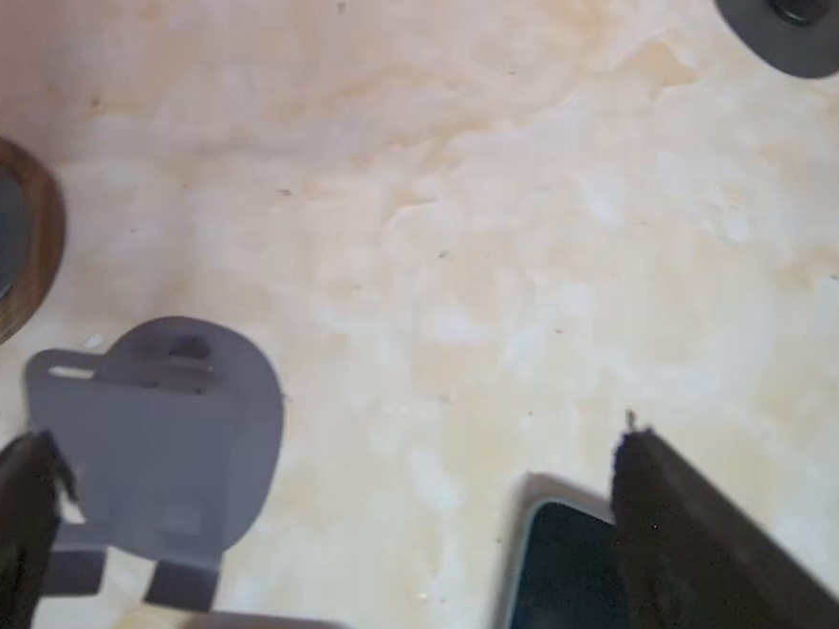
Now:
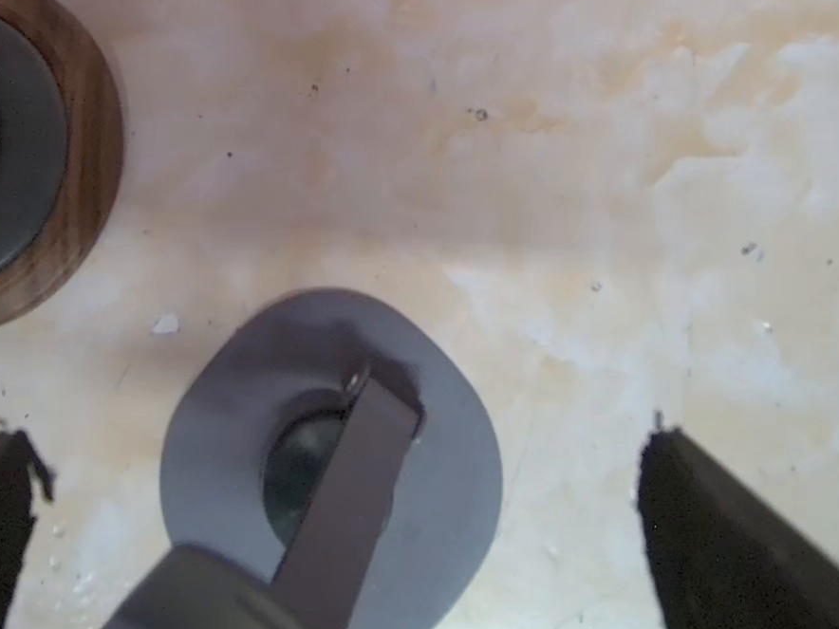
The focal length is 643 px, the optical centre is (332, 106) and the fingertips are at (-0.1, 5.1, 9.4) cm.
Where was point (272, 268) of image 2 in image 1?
[161, 298]
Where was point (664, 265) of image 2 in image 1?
[396, 269]
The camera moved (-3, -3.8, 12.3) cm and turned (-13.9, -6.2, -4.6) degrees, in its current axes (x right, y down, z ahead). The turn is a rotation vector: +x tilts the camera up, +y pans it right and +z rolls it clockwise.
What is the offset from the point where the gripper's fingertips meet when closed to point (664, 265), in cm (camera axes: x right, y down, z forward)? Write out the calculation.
Match in image 1: (396, 269)
Lens distortion: small
With the camera's turn undone = (396, 269) rotated by (13.9, 6.2, 4.6) degrees = (457, 118)
Disparity in x = 457 − 664 = -207 px
Pixels from centre = 457 − 332 = 125 px
Depth = (focal length × move right − pixels from centre × move ahead) ÷ disparity = (643 × (-3) − 125 × 12.3) ÷ (-207) = (-1929 − 1537.5) ÷ (-207) = -3466.5 ÷ (-207) = 16.7 cm
Right of the camera ≈ 8.6 cm
Down from the camera ≈ 3.9 cm
Offset = (right, down, depth) − fingertips = (8.6, 3.9, 16.7) − (-0.1, 5.1, 9.4) = (8.7, -1.2, 7.3) cm
Would closing now pinch that exact spot? no
